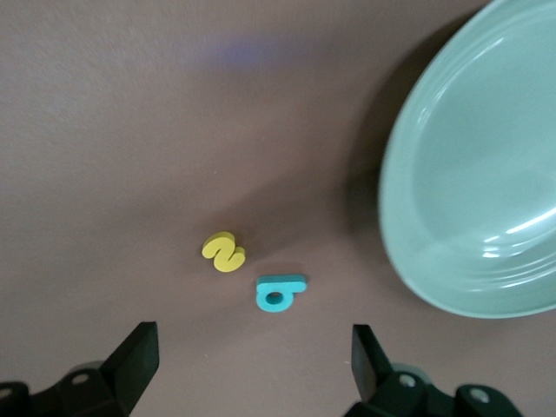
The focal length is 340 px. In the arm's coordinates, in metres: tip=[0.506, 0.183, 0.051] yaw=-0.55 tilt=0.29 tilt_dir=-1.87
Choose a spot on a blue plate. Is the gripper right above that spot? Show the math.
Blue plate: at (467, 178)
Going straight down, the gripper lands at: (255, 267)
Offset right in the picture ≈ 0.126 m
Offset up in the picture ≈ 0.058 m
Picture right, in the arm's axes = (cos(yaw), sin(yaw)) = (cos(-0.55), sin(-0.55)) = (0.853, -0.523)
Picture up, in the arm's axes = (-sin(yaw), cos(yaw)) = (0.523, 0.853)
Move = offset right × picture right + offset up × picture up = 0.126 × (0.853, -0.523) + 0.058 × (0.523, 0.853) = (0.138, -0.016) m
New position = tip + move = (0.506, 0.183) + (0.138, -0.016) = (0.644, 0.167) m
Distance to move = √(0.138² + (-0.016)²) = 0.139 m
Lined up (within 0.02 m)? 0.139 ≥ 0.02, so no
